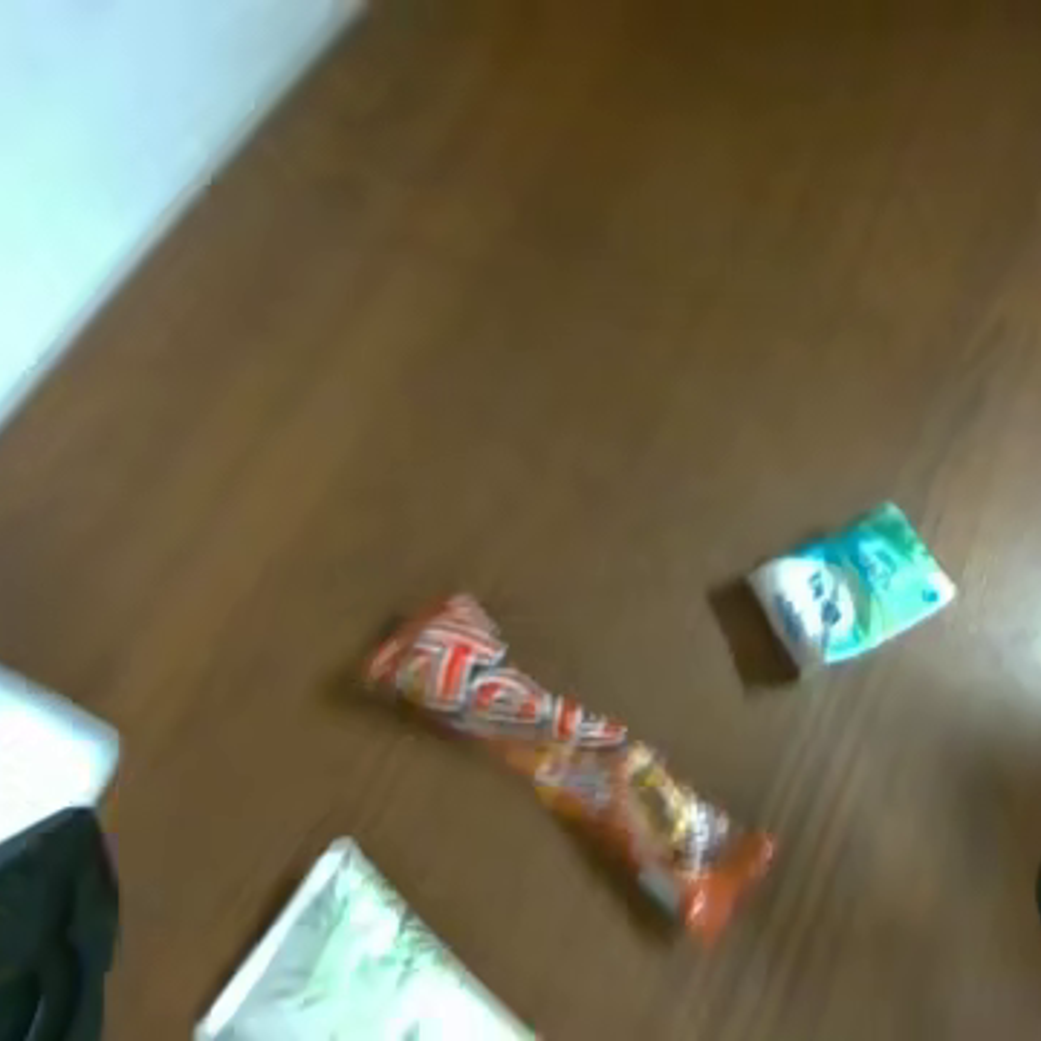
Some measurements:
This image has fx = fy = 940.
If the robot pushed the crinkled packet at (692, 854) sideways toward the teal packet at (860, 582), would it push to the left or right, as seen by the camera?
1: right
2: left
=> 1: right
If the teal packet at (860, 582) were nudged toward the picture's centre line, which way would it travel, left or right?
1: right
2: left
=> 2: left
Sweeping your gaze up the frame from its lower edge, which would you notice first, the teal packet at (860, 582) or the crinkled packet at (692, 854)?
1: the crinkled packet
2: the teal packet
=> 1: the crinkled packet
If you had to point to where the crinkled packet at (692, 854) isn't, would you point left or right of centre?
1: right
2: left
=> 2: left
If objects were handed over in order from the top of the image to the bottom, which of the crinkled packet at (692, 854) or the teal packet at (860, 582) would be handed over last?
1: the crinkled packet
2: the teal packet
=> 1: the crinkled packet
